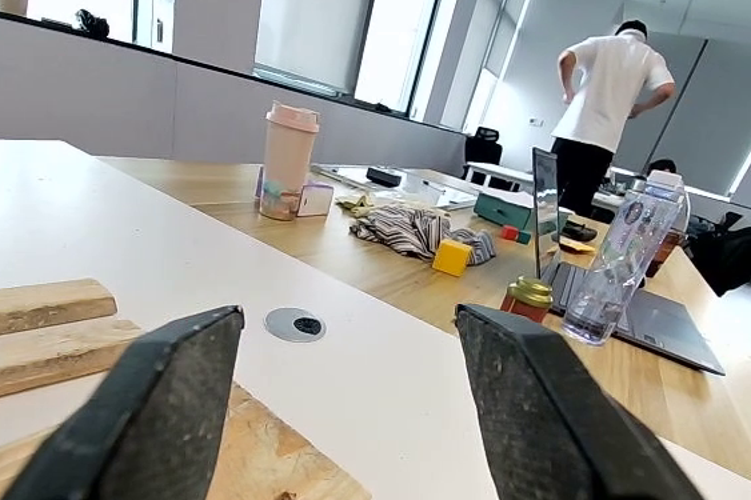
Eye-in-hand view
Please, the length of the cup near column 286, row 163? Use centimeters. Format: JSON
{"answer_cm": 18.4}
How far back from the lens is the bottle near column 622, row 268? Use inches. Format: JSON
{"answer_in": 20.0}
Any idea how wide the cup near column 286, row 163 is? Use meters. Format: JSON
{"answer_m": 0.074}
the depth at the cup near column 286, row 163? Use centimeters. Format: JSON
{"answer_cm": 68.2}
